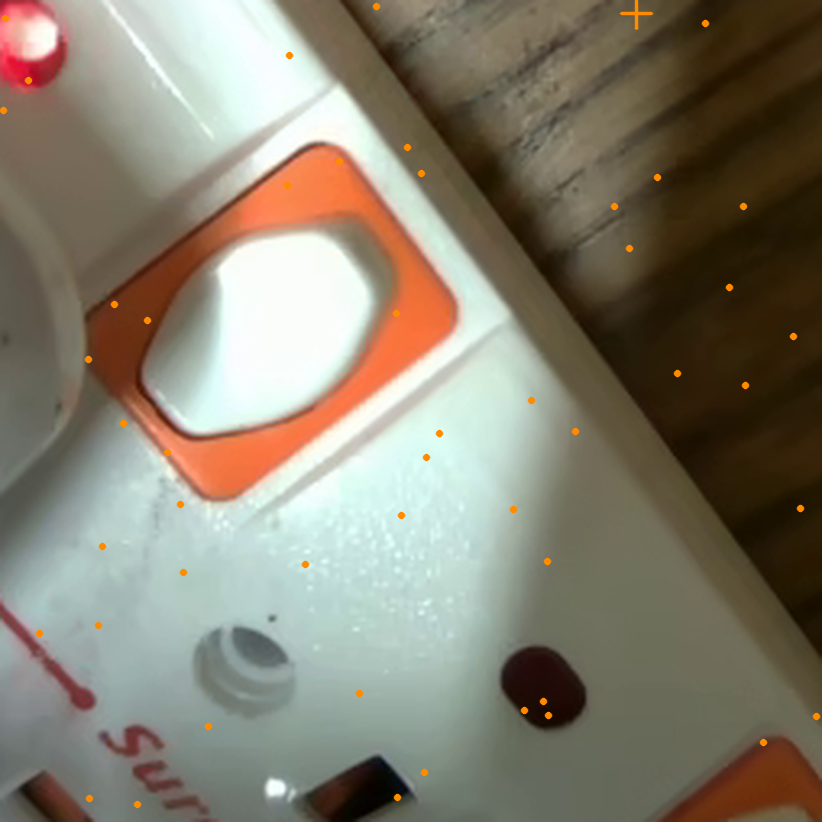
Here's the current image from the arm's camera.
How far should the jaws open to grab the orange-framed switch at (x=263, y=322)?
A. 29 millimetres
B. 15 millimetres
B.
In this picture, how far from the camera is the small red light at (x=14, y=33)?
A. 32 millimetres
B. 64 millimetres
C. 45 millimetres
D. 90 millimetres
B.
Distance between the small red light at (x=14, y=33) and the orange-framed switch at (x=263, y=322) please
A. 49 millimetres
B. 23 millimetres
B.
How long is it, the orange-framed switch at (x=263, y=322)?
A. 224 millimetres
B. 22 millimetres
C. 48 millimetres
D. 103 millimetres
B.
